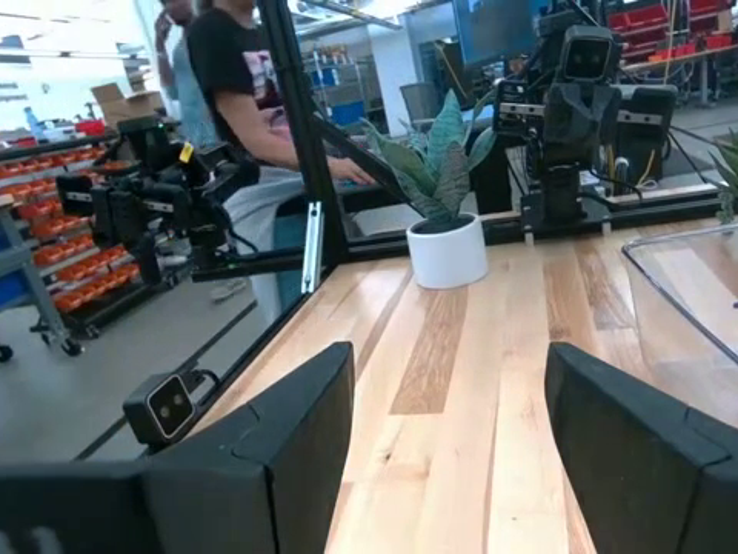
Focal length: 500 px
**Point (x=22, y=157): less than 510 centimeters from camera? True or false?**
True

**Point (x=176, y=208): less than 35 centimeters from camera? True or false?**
False

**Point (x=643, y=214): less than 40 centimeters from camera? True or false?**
False

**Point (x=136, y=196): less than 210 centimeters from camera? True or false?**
True

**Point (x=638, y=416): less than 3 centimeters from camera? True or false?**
False

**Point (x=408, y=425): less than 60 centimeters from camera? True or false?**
True

